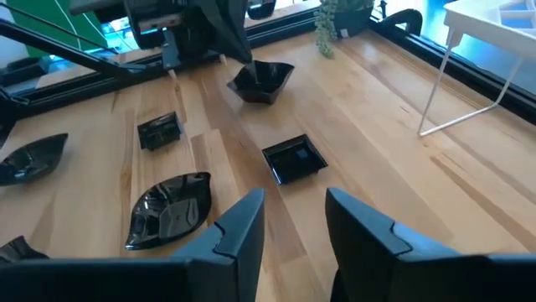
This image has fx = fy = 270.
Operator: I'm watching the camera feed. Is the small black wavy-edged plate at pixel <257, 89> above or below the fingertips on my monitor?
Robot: Above.
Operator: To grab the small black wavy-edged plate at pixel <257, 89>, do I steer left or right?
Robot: Left.
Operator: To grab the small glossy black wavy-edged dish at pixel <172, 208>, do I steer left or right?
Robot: Left.
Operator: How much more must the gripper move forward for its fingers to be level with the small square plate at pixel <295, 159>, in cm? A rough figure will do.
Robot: 22 centimeters.
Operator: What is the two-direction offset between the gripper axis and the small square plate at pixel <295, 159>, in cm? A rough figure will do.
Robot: 2 centimeters right, 7 centimeters down.
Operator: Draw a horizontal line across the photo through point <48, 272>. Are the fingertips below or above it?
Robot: Above.
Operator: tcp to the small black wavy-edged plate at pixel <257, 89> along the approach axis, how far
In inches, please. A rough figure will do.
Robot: 14 inches.
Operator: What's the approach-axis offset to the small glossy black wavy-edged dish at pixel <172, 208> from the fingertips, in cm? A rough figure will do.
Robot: 17 centimeters.
